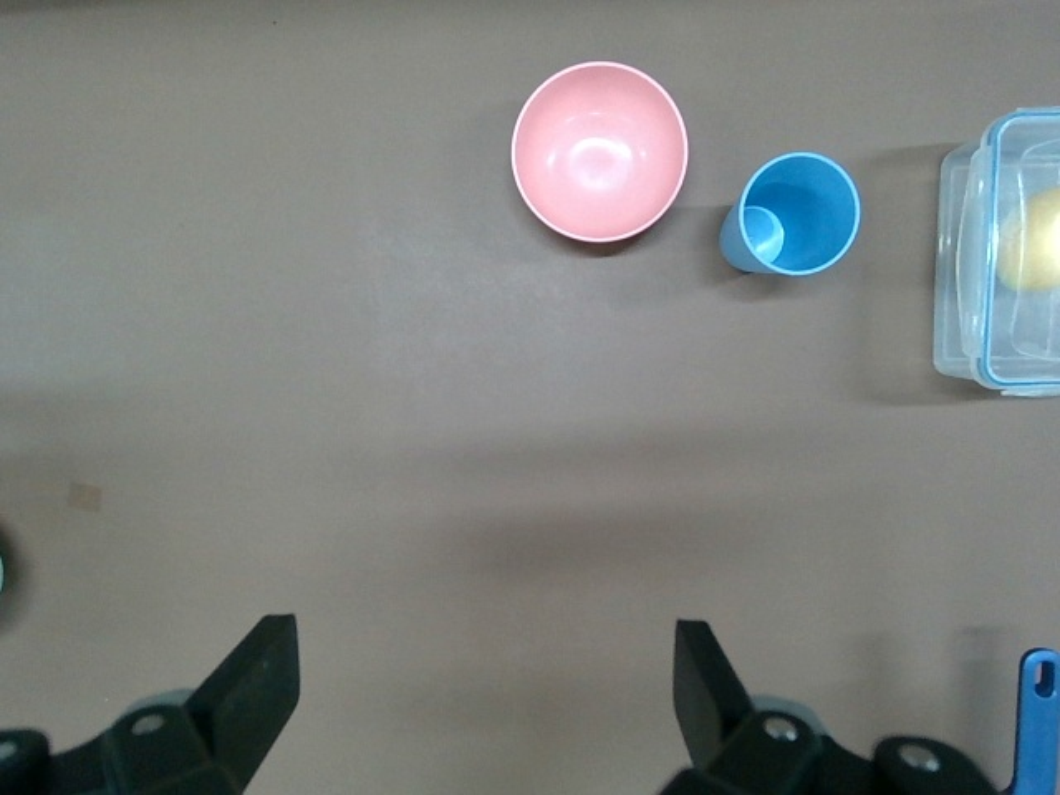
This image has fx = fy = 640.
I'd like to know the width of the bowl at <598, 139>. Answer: The width across the bowl at <598, 139> works out to 0.135 m.
